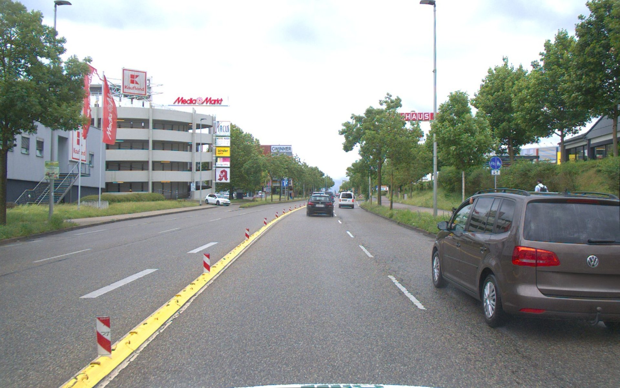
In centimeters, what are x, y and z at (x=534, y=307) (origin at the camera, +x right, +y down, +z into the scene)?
(221, 112, 525)

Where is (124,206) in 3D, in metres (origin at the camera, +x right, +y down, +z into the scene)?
(-16.58, 1.25, 45.35)

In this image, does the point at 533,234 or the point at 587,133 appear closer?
the point at 533,234

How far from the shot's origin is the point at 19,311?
684 centimetres

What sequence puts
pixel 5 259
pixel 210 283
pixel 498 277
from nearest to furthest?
pixel 498 277
pixel 210 283
pixel 5 259

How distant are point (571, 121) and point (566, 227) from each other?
36.6 meters

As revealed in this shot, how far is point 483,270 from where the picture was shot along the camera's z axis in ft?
22.1

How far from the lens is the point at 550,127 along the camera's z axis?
130 feet

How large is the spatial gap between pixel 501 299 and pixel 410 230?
17.8m

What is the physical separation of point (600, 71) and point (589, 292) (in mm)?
31328

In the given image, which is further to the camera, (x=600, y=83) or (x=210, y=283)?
(x=600, y=83)

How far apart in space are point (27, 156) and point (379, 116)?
106ft

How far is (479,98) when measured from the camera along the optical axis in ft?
159

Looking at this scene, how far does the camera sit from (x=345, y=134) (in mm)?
49376

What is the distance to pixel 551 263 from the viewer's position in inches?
201

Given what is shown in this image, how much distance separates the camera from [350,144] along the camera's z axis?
160 feet

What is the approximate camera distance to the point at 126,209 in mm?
43480

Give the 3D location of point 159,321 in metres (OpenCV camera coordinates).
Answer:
(-1.80, 1.44, 6.03)

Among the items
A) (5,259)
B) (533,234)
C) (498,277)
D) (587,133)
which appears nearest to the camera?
(533,234)

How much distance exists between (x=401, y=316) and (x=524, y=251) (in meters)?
1.79

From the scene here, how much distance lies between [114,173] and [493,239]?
242ft

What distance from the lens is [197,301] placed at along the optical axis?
7408 millimetres

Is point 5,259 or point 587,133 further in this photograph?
point 587,133
